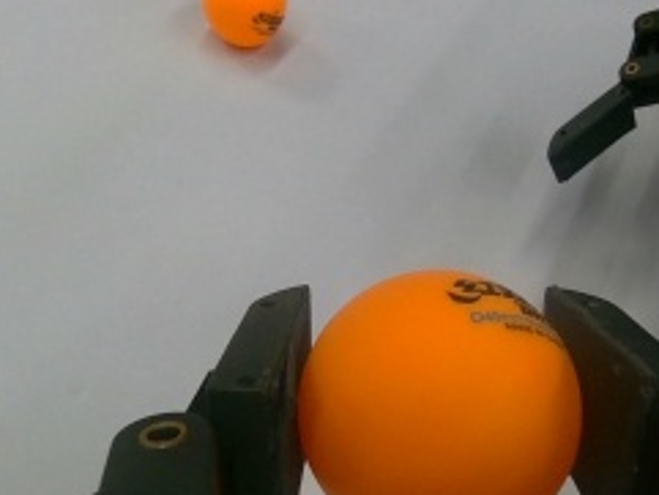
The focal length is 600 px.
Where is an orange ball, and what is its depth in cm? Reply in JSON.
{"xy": [441, 406], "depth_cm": 7.7}
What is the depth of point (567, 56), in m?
0.343
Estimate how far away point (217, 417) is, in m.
0.075
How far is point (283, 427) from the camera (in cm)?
7.9
